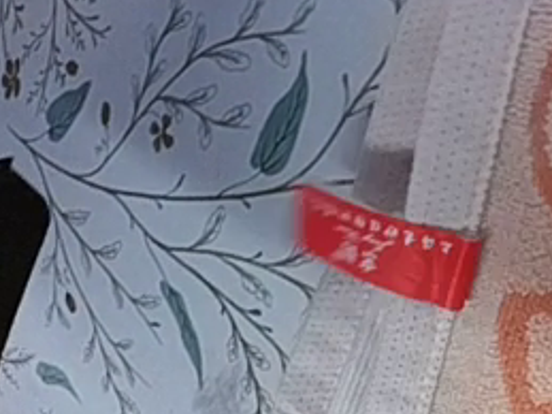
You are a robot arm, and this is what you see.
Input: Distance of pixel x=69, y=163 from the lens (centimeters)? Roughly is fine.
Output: approximately 27 centimeters
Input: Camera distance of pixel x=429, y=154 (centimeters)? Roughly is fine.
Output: approximately 14 centimeters
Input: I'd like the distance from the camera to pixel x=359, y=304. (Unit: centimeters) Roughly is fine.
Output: approximately 16 centimeters
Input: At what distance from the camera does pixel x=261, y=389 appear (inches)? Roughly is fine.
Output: approximately 8 inches
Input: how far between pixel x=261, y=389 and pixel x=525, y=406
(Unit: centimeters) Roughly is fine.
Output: approximately 9 centimeters
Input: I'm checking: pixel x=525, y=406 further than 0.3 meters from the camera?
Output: no
